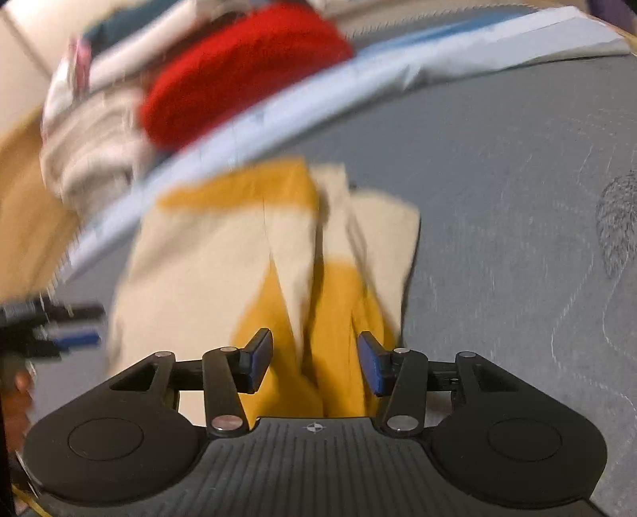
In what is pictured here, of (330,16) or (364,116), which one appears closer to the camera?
(364,116)

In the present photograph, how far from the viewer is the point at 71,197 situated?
2.772 feet

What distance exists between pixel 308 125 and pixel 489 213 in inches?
15.03

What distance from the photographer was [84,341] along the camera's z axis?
286 mm

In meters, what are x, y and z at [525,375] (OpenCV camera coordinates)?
(0.152, 0.080, 0.168)

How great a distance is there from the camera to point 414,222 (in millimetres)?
280

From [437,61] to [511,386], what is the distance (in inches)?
22.66

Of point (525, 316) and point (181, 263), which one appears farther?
point (181, 263)

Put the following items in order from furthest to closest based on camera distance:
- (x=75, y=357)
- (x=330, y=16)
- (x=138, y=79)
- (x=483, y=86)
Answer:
(x=330, y=16)
(x=138, y=79)
(x=75, y=357)
(x=483, y=86)

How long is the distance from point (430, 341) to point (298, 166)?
213 millimetres

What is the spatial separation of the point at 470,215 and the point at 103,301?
69.8 cm

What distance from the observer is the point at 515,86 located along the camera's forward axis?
34.6 cm

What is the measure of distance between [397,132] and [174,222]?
1.088 feet

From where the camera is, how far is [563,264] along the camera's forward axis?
19.3 cm

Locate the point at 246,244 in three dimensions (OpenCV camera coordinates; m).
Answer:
(-0.066, -0.020, 0.273)

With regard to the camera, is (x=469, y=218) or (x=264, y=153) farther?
(x=264, y=153)

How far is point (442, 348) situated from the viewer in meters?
0.213

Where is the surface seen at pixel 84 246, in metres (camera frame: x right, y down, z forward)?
(-0.795, -0.067, 0.789)

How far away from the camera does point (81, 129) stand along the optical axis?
2.240 feet

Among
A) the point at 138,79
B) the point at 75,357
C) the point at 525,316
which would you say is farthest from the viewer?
the point at 138,79

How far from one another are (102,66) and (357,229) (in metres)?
1.003

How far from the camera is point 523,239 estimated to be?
0.226 meters

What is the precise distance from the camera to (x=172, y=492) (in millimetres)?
34
